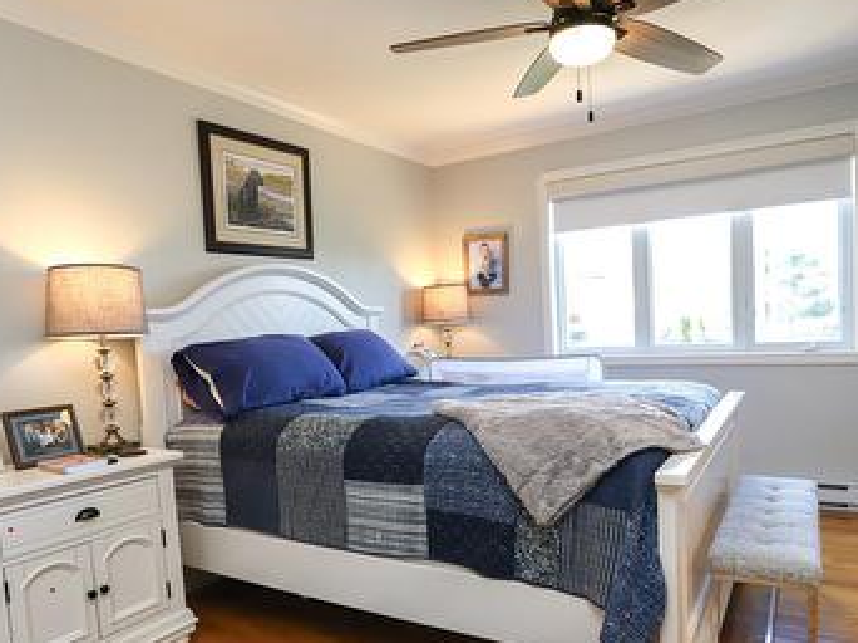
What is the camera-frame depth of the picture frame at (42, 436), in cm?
215.8
